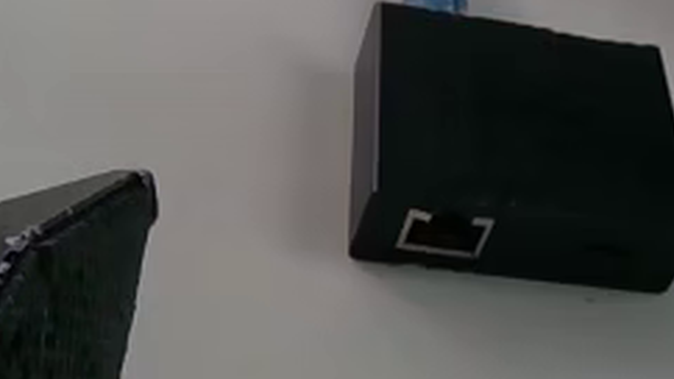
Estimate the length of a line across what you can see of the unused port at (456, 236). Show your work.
Real size ≈ 1.4 cm
Endpoints: (401, 229), (487, 240)
Size in the image = sqrt((487 - 401)^2 + (240 - 229)^2) = 87 px
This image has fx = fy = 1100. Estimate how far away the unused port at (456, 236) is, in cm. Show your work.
Distance = focal length * real size / size in the image = 1100 * 1.4 / 87 = 17.7 cm
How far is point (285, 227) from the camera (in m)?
0.180
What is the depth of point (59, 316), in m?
0.078
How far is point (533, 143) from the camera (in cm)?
18.1
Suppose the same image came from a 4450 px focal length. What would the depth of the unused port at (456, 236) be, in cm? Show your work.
Distance = focal length * real size / size in the image = 4450 * 1.4 / 87 = 71.6 cm
